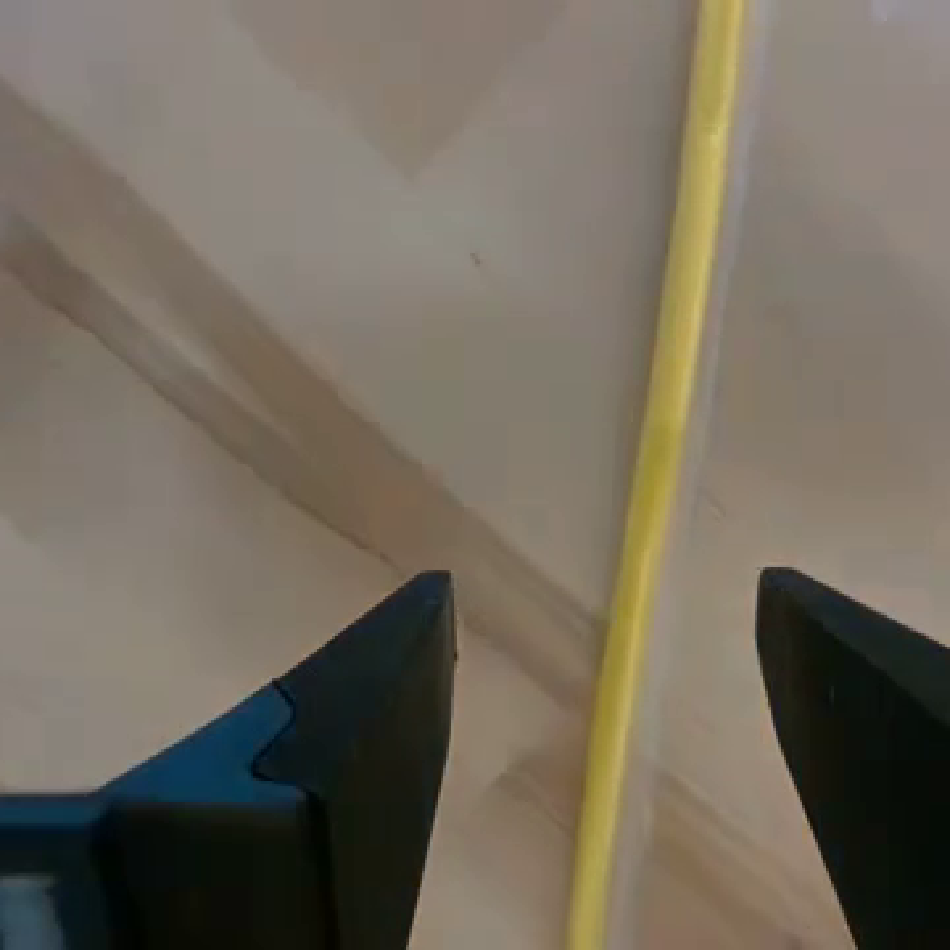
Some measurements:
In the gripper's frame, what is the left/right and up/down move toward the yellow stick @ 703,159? Right: 12 mm, up: 54 mm.
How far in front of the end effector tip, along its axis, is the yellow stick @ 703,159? 36 mm.
